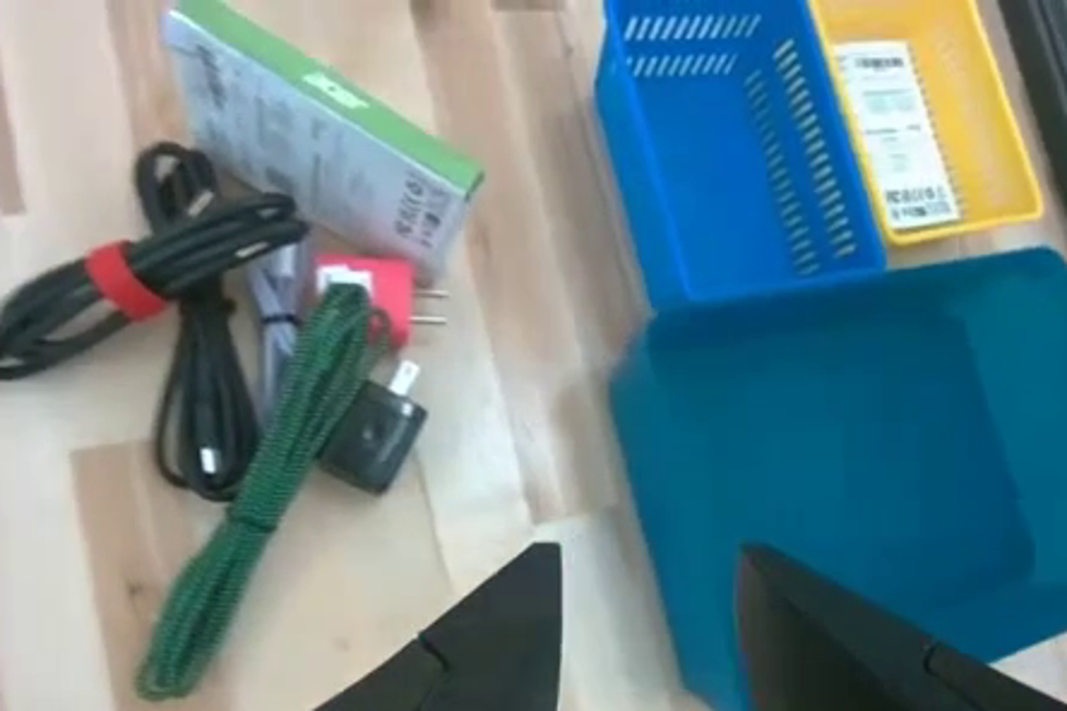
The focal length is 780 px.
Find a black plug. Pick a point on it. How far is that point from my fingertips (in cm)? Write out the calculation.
Where the fingertips would meet: at (653, 571), depth ≈ 10.9 cm
Black plug: at (368, 447), depth ≈ 31.0 cm
Forward = object depth - fingertip depth = 31.0 - 10.9 = 20.1 cm
Right of the fingertips ≈ -9.3 cm
Down from the fingertips ≈ -1.5 cm
Total distance = √(forward² + right² + down²) = √(20.1² + (-9.3)² + (-1.5)²) = 22.2 cm
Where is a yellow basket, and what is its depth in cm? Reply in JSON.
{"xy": [972, 109], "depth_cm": 44.1}
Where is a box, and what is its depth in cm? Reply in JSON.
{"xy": [289, 123], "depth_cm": 28.8}
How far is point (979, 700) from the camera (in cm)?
6.3
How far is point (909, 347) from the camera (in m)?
0.445
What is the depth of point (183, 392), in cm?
30.1
